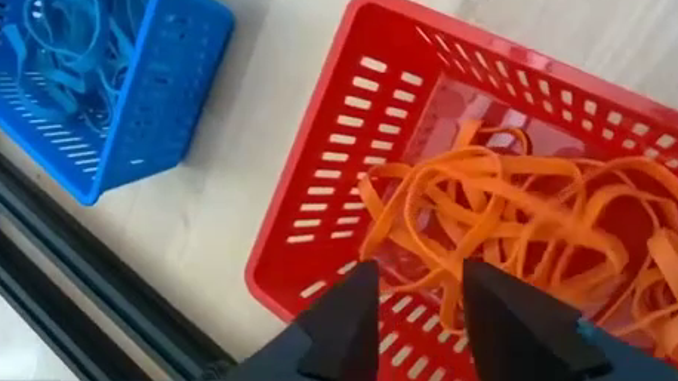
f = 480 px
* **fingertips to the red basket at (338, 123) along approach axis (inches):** 2.8
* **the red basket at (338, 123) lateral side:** left
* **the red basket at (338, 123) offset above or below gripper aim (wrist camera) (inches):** 0.9 up
